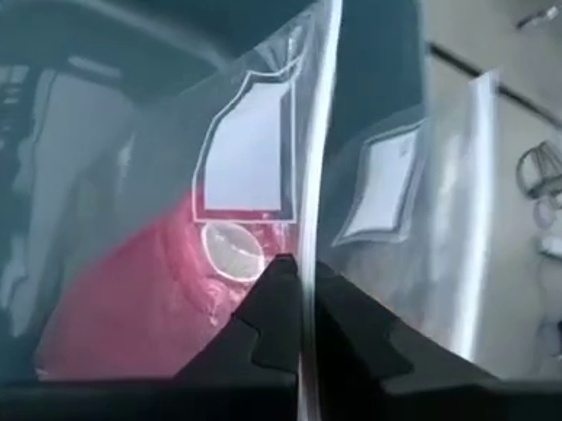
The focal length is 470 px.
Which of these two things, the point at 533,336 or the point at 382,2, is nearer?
the point at 382,2

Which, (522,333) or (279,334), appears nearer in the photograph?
(279,334)

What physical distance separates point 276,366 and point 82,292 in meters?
0.171

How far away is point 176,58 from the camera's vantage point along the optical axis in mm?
264

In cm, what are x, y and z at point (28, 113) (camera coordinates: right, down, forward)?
(-12.0, -4.6, 21.4)

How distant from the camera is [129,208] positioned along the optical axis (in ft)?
0.759

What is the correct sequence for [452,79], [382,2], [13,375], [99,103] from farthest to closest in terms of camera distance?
[452,79] → [99,103] → [382,2] → [13,375]

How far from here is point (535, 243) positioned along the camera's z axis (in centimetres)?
214.8

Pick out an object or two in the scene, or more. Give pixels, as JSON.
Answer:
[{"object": "clear plastic bag", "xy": [267, 180]}]

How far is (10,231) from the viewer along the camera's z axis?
20.1 centimetres

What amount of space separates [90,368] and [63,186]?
0.085m

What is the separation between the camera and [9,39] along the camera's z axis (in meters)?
0.215

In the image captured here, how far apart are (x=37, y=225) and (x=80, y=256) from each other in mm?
24

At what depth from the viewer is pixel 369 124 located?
21.5 cm

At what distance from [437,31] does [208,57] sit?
6.541 feet

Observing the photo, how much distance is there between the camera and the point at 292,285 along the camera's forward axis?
89 mm

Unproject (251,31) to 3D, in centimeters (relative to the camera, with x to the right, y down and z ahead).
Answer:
(-1.7, -10.1, 26.0)

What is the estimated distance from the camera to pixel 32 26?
0.729 feet
